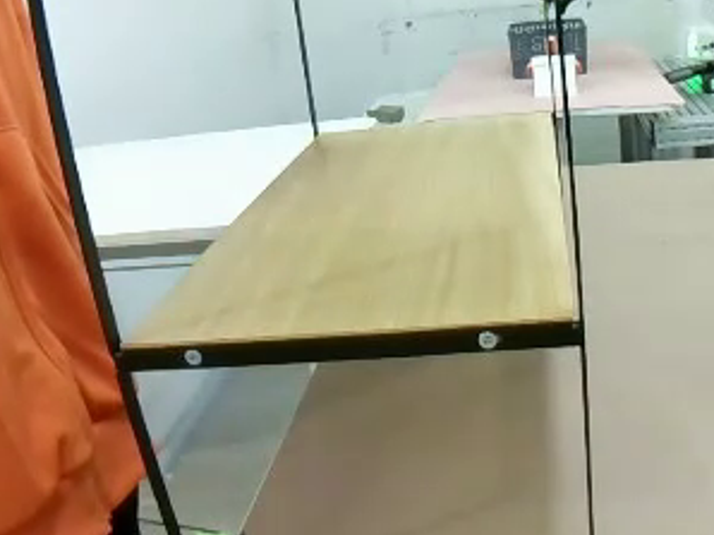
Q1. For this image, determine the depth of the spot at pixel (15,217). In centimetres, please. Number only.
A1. 64

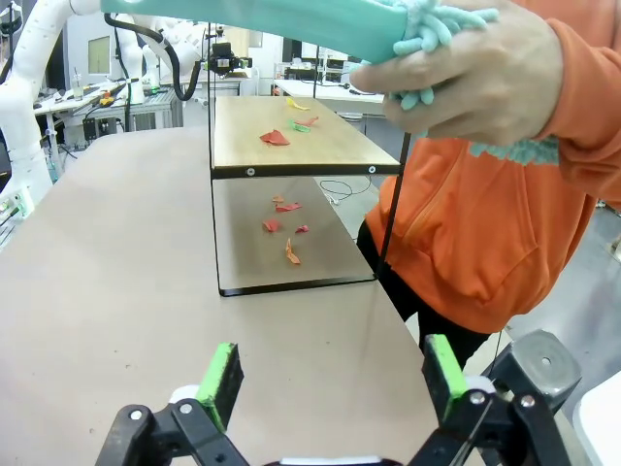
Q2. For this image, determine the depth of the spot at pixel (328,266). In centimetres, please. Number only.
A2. 47

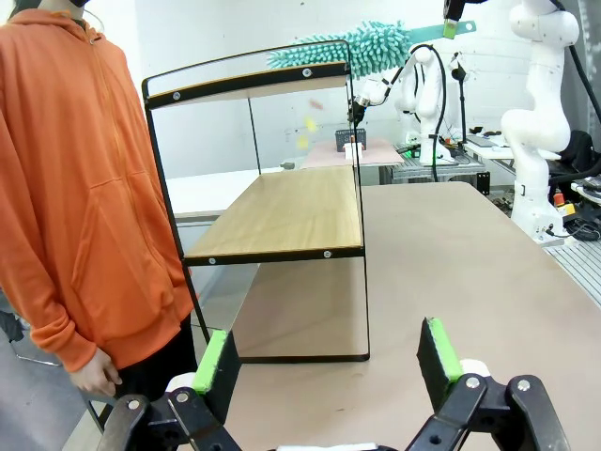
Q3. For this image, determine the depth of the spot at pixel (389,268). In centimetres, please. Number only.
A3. 61

